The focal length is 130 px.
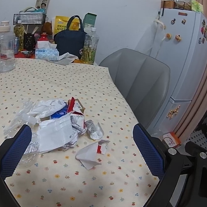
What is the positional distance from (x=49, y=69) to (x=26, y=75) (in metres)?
0.132

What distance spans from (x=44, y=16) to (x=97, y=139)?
38.54 inches

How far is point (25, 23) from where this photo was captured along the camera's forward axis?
0.687 m

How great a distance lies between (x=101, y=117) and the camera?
0.369 m

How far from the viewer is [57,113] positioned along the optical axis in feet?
0.956

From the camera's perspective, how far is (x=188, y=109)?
4.226 feet

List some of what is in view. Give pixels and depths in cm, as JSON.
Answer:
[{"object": "tissue box", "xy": [47, 54], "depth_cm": 60.9}, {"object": "navy bag", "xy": [69, 39], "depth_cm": 70.8}, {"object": "bottle", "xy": [90, 46], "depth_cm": 69.7}]

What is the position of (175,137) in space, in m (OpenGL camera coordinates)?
(0.920, -0.437, -1.392)

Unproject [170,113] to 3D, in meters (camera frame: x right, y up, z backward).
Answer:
(0.681, -0.110, -1.160)

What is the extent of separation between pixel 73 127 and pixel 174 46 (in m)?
1.190

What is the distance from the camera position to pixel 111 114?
1.295ft

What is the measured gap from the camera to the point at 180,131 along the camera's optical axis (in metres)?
1.381

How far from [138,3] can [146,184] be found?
1.402 metres

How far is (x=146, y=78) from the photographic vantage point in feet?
2.343

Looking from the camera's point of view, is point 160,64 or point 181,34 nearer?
point 160,64

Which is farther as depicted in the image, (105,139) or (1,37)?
(1,37)

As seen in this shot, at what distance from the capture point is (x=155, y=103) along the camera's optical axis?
0.625 meters

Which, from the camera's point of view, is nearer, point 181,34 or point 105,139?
point 105,139
